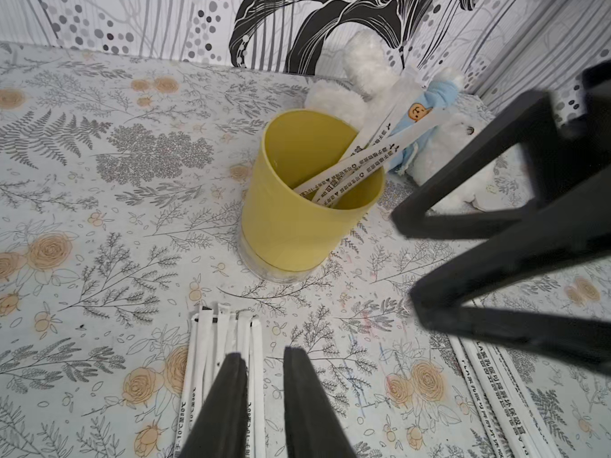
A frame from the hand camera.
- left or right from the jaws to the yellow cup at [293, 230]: right
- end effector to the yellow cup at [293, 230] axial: 16 centimetres
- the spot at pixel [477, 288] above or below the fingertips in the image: above
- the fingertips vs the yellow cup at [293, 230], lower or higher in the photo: lower
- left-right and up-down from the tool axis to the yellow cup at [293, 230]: 3 centimetres to the right; 6 centimetres down
